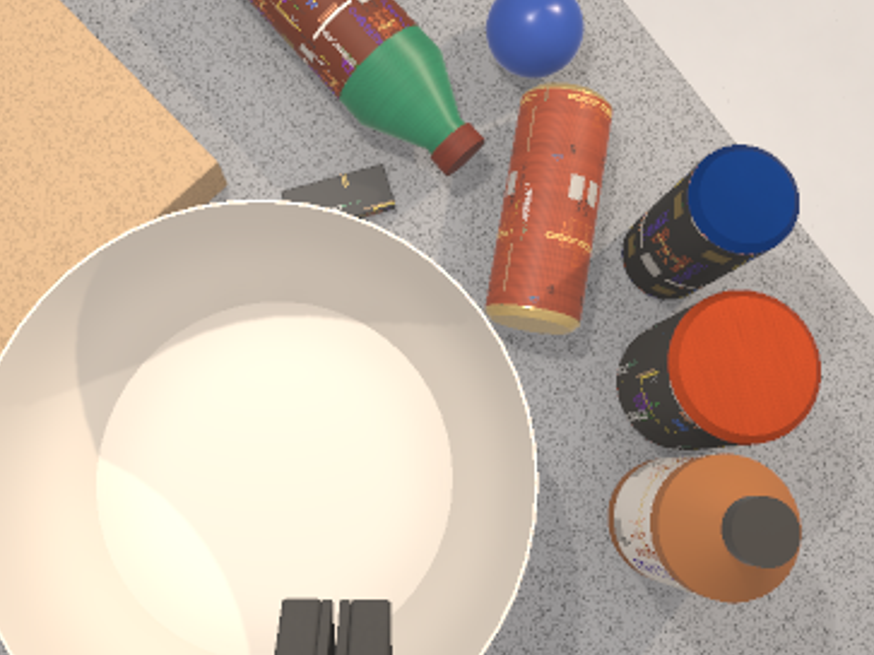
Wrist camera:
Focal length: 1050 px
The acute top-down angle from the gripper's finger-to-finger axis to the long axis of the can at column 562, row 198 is 80 deg.
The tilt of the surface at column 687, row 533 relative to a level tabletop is 54 deg.
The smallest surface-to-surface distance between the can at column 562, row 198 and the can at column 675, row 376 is 3 cm.
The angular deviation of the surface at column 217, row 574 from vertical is 90 deg.
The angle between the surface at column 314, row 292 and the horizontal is 62 deg.
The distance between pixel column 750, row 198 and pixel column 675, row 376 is 9 cm.
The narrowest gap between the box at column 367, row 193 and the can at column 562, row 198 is 6 cm.
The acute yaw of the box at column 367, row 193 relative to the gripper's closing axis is 17 deg.
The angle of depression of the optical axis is 81 deg.
